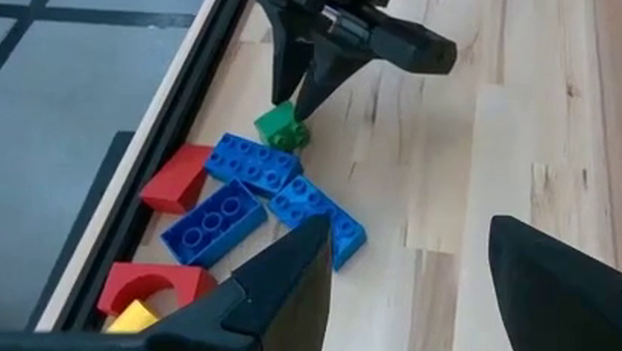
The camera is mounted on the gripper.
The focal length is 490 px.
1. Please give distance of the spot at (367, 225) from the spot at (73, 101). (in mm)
1544 mm
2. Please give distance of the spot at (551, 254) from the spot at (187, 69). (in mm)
391 mm
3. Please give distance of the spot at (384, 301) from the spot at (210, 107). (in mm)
219 mm
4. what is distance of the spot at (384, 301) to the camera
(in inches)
12 in
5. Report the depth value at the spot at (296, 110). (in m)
0.36 m
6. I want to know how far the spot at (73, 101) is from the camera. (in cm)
164 cm
